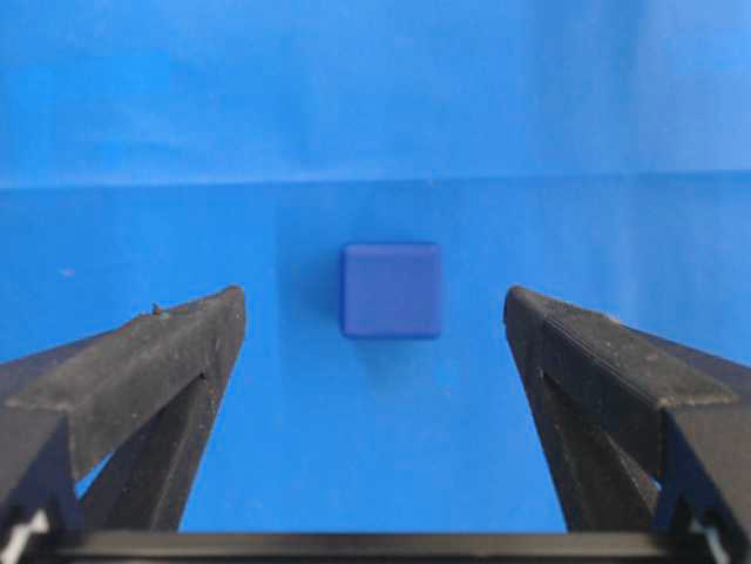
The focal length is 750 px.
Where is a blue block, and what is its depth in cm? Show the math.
Position in the image: (392, 290)
Endpoints: (340, 290), (441, 290)
Span in the image = 441 - 340 = 101 px
Real span: about 4.0 cm
Depth = focal length * real span / span in the image = 750 * 4.0 / 101 = 29.7 cm
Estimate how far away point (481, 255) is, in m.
0.337
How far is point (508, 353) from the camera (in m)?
0.338
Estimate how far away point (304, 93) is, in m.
0.335
